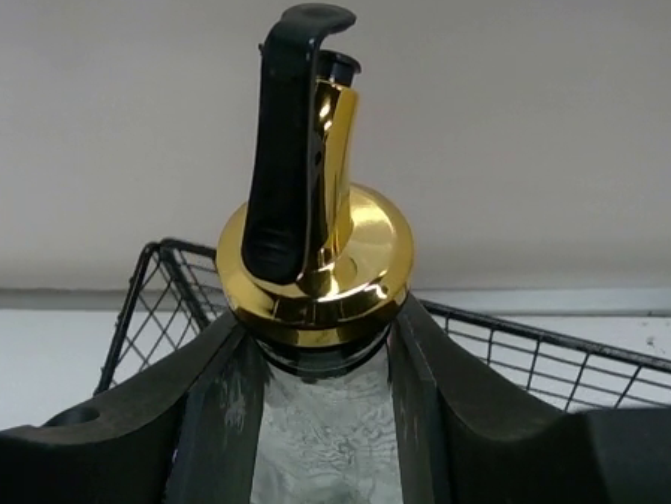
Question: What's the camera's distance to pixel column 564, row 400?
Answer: 389 mm from the camera.

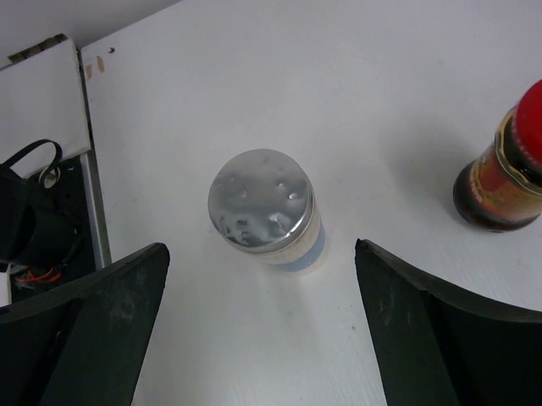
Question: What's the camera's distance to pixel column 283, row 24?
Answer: 401 mm from the camera.

